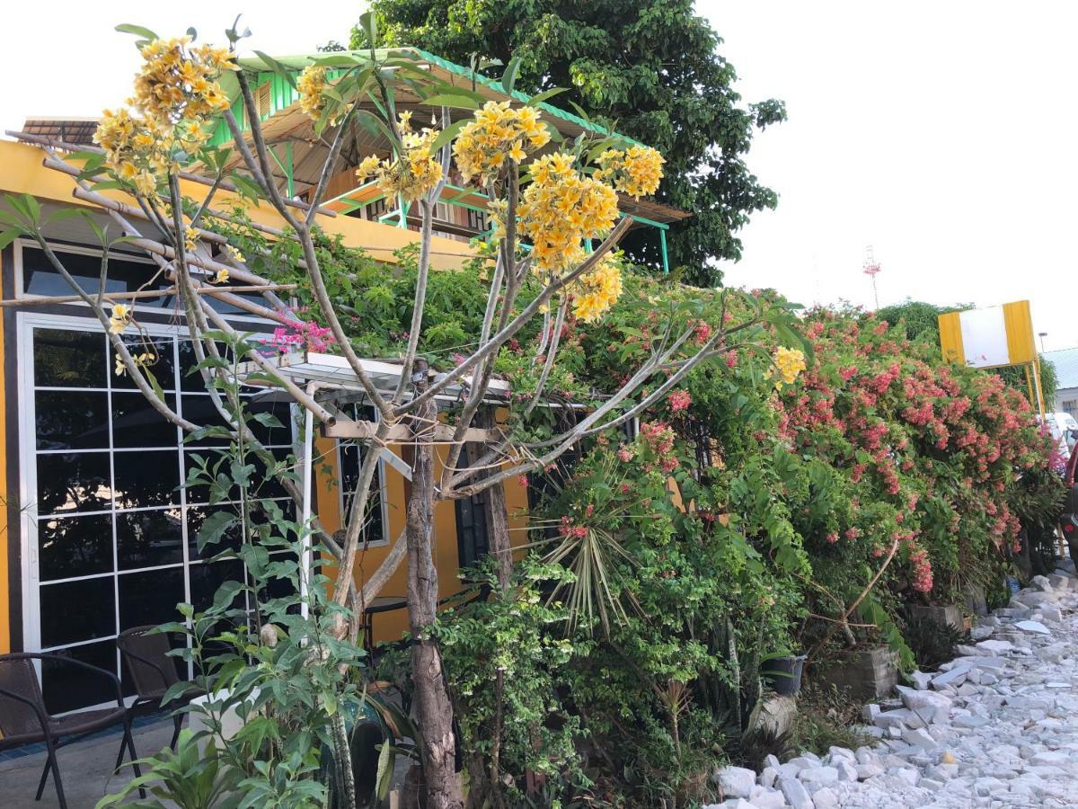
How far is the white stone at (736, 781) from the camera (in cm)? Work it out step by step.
Endpoints: (716, 780), (756, 780)
Physical span ≈ 18.9 cm
Span in the image = 756 − 716 = 40 px
Focal length ≈ 850 px
Distance from the camera = focal length × physical span ÷ span in the image = 850 × 18.9 ÷ 40 = 401.6 cm
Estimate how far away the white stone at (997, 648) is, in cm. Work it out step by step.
Endpoints: (976, 645), (1013, 648)
Physical span ≈ 29.6 cm
Span in the image = √((1013 − 976)² + (648 − 645)²) = 37 px
Distance from the camera = focal length × physical span ÷ span in the image = 850 × 29.6 ÷ 37 = 680.0 cm
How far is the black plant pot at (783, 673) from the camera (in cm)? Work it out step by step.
Endpoints: (761, 670), (803, 670)
Physical span ≈ 23.3 cm
Span in the image = 803 − 761 = 42 px
Distance from the camera = focal length × physical span ÷ span in the image = 850 × 23.3 ÷ 42 = 471.5 cm
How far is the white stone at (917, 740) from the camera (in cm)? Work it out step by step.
Endpoints: (902, 734), (937, 744)
Physical span ≈ 20.9 cm
Span in the image = √((937 − 902)² + (744 − 734)²) = 36 px
Distance from the camera = focal length × physical span ÷ span in the image = 850 × 20.9 ÷ 36 = 493.5 cm
